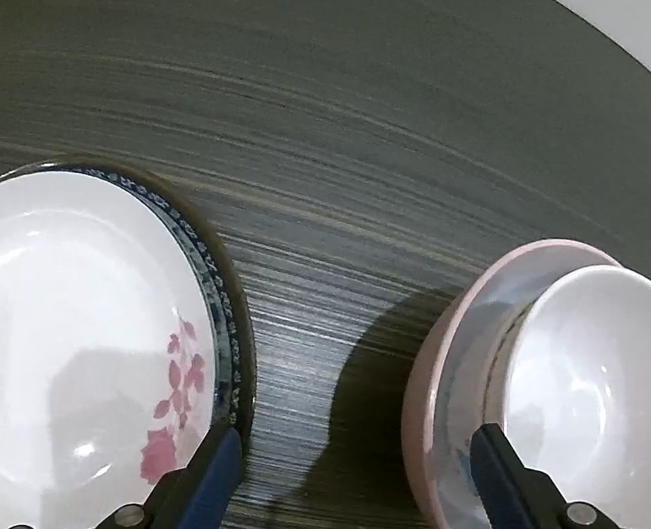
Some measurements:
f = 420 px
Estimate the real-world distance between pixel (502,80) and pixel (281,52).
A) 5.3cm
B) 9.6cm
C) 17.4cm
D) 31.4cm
C
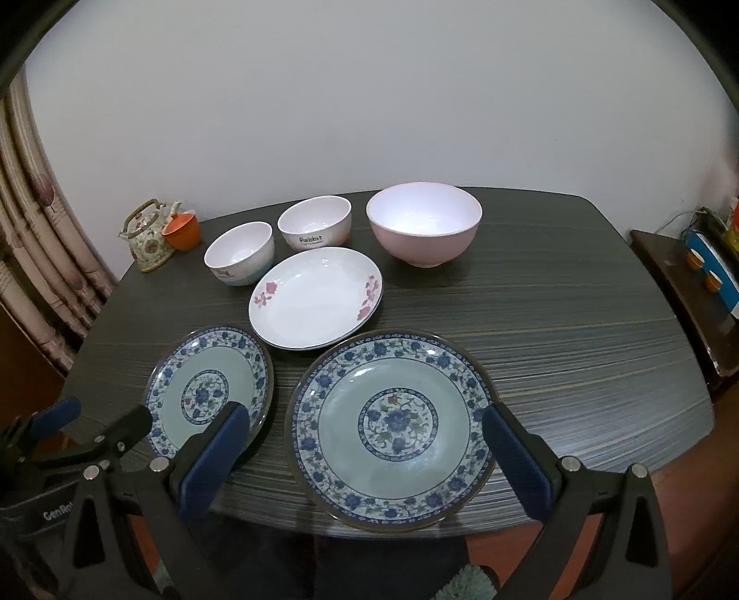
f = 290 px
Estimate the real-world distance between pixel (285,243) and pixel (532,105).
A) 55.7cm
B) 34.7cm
A
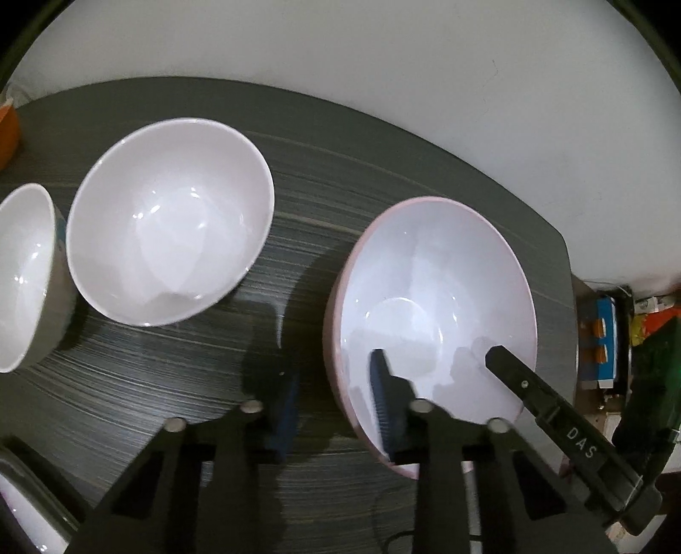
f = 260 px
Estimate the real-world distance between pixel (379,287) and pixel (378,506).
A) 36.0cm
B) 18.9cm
B
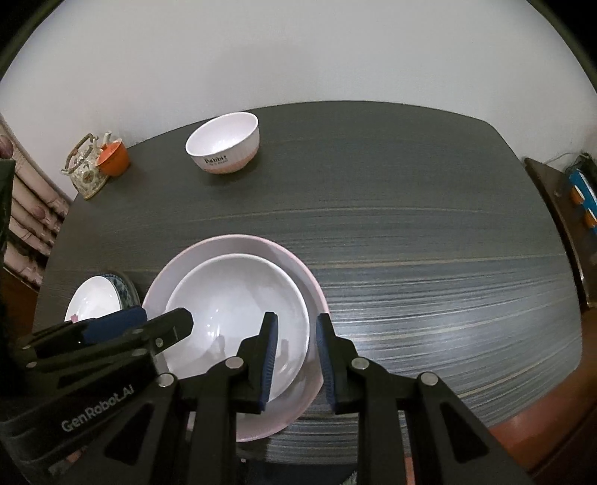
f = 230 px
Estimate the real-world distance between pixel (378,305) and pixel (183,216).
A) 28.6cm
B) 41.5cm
A
